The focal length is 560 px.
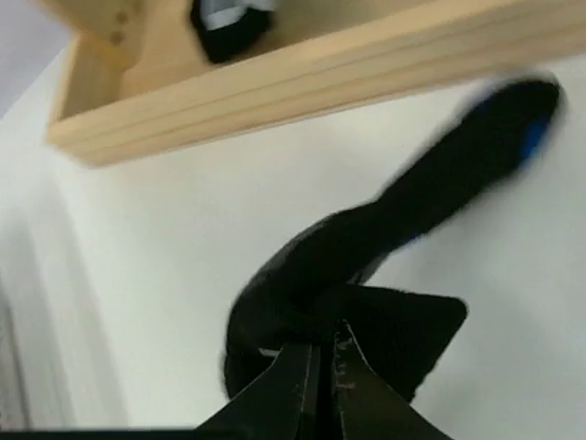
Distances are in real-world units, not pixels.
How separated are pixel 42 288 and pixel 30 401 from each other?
9.7 centimetres

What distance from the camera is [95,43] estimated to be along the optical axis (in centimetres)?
49.6

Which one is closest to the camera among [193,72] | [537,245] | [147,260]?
[537,245]

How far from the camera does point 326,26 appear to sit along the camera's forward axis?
0.41 metres

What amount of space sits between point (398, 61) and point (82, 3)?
0.29 metres

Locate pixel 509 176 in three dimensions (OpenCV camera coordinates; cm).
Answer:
(11.3, -2.3, 29.0)

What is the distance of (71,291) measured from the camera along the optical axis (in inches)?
18.19

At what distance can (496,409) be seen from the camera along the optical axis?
0.25m

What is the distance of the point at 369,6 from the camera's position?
0.39m

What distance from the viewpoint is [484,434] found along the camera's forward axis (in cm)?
25.2

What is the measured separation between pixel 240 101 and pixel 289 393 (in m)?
0.31

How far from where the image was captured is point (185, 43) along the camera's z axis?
1.609ft

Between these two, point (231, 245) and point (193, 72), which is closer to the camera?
point (231, 245)

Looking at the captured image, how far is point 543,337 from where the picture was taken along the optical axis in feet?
0.84

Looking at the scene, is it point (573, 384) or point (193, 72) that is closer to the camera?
point (573, 384)

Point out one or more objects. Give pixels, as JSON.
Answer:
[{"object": "loose black sock", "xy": [427, 197]}]

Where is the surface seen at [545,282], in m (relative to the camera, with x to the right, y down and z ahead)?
(0.122, 0.030, 0.264)
